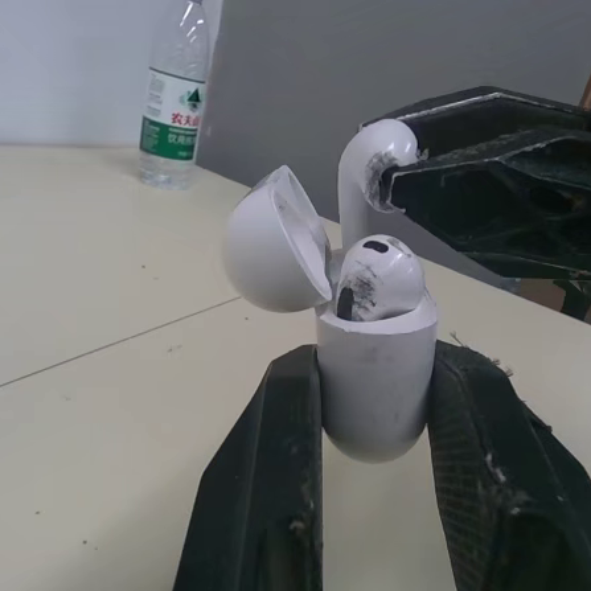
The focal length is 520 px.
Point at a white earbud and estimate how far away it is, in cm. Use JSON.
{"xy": [381, 276], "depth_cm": 7.8}
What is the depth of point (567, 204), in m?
0.084
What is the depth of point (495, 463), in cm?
6.2
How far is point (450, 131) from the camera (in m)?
0.095
